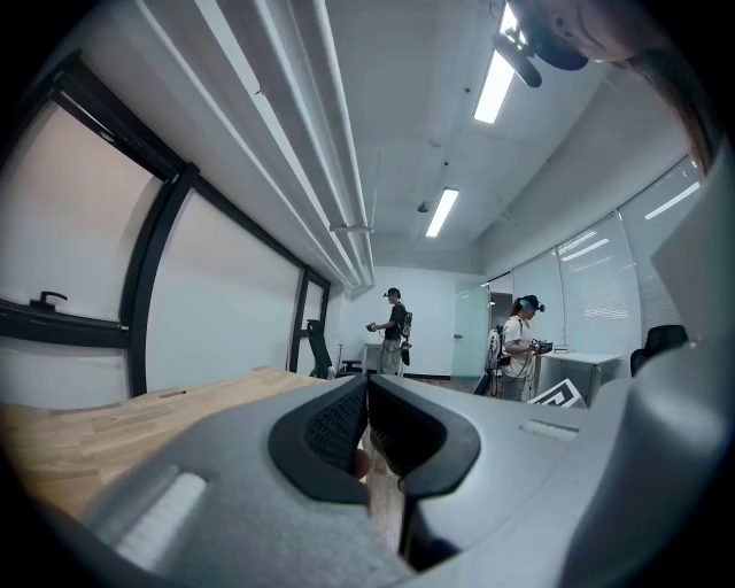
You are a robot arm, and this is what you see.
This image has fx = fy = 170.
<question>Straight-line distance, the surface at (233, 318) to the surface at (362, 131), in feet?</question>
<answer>8.0 feet</answer>
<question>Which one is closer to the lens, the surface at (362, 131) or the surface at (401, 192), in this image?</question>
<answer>the surface at (362, 131)</answer>
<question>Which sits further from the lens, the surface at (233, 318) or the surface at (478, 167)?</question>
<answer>the surface at (478, 167)</answer>
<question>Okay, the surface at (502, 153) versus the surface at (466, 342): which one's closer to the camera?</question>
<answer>the surface at (502, 153)</answer>
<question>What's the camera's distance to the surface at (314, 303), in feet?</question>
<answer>8.8 feet</answer>
